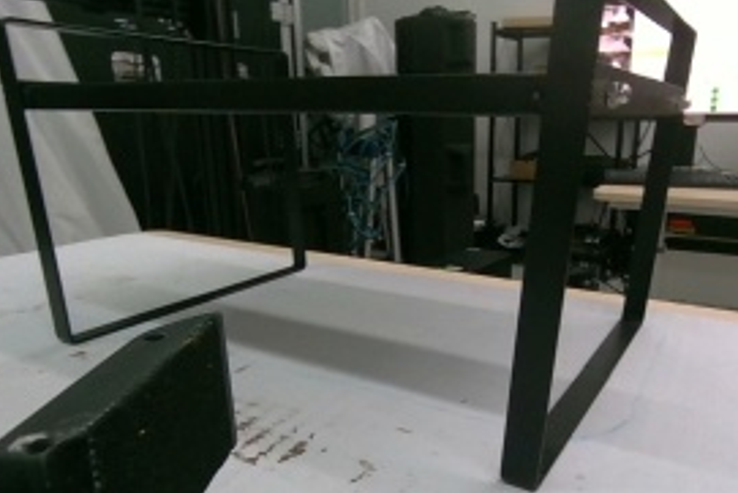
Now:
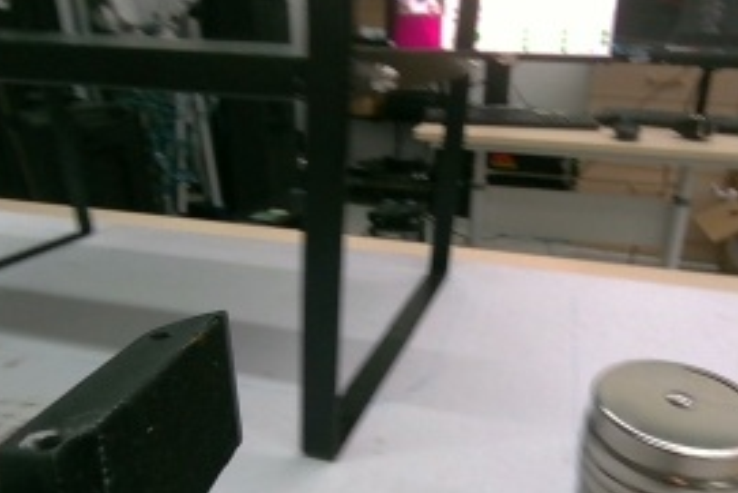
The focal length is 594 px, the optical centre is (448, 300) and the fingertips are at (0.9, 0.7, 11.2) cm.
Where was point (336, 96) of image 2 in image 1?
[576, 110]
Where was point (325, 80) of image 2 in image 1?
[565, 95]
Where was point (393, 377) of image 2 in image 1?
[592, 416]
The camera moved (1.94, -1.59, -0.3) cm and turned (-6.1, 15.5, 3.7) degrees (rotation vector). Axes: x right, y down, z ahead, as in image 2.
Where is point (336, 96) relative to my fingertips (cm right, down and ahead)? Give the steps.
Same point in image 1: (576, 110)
Lens distortion: small
Without the rotation = (576, 110) rotated by (6.1, -15.5, -3.7) degrees = (400, 39)
Shift in x = 400 - 336 = 64 px
Pixels from centre = 400 - 448 = -48 px
Depth = (focal length * move right - pixels from centre * move ahead) / shift = (594 * 1.94 - (-48) * (-0.3)) / 64 = (1152.36 - 14.4) / 64 = 1137.96 / 64 = 17.8 cm
Right of the camera = (x - centre x) * depth / focal length = (336 - 448) * 17.8 / 594 = -3.4 cm
Down from the camera = (y - centre y) * depth / focal length = (96 - 300) * 17.8 / 594 = -6.1 cm
Offset = (right, down, depth) - fingertips = (-3.4, -6.1, 17.8) - (0.9, 0.7, 11.2) = (-4.3, -6.8, 6.6) cm
If I closed now, would that point be between the fingertips? no
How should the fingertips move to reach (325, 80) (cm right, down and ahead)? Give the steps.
Same point in image 1: (565, 95)
Lens distortion: small
Without the rotation = (565, 95) rotated by (6.1, -15.5, -3.7) degrees = (388, 22)
Shift in x = 388 - 325 = 63 px
Pixels from centre = 388 - 448 = -60 px
Depth = (focal length * move right - pixels from centre * move ahead) / shift = (594 * 1.94 - (-60) * (-0.3)) / 63 = (1152.36 - 18) / 63 = 1134.36 / 63 = 18.0 cm
Right of the camera = (x - centre x) * depth / focal length = (325 - 448) * 18.0 / 594 = -3.7 cm
Down from the camera = (y - centre y) * depth / focal length = (80 - 300) * 18.0 / 594 = -6.7 cm
Offset = (right, down, depth) - fingertips = (-3.7, -6.7, 18.0) - (0.9, 0.7, 11.2) = (-4.6, -7.4, 6.8) cm
If I closed now, would that point be between the fingertips? no
